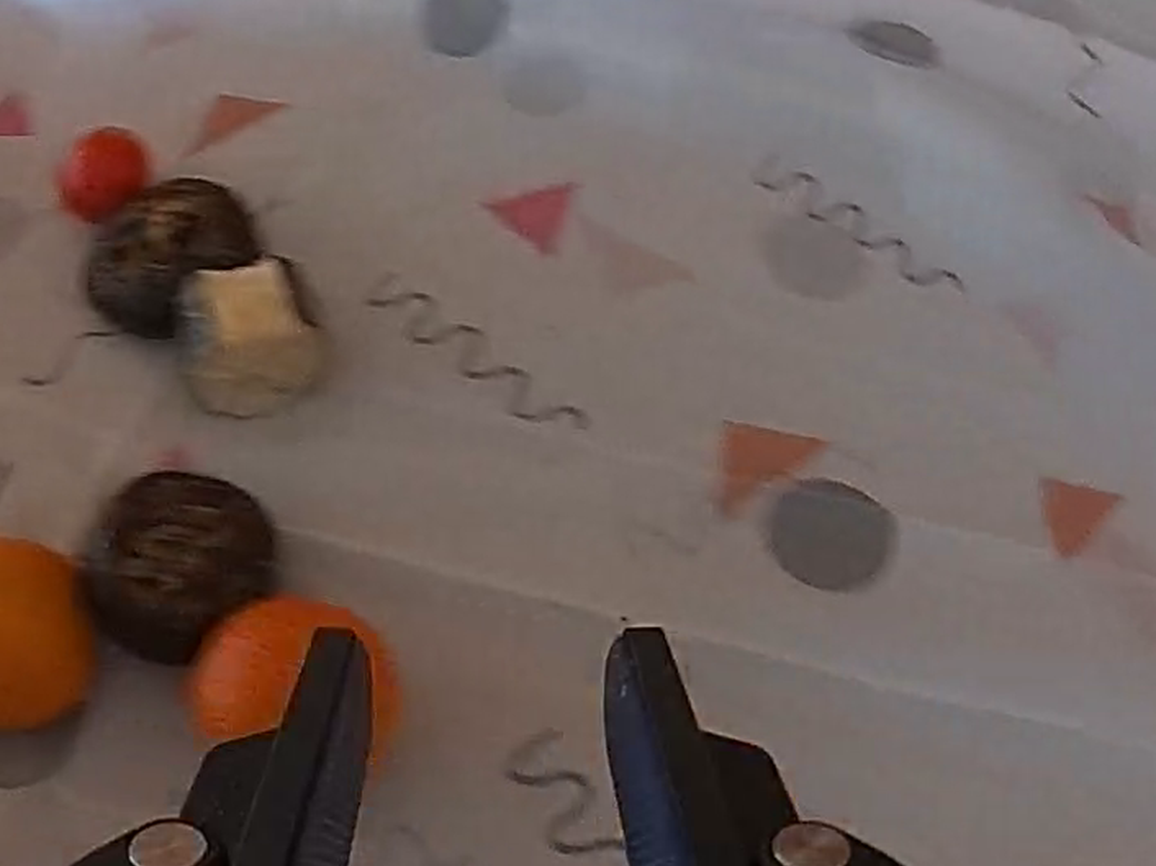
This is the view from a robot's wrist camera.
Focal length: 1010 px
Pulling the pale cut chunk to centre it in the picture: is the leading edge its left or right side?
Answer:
Right.
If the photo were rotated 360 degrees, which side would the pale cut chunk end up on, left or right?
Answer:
Left.
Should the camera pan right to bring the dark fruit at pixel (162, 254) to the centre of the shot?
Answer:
No.
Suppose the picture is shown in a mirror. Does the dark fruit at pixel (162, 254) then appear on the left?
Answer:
No.
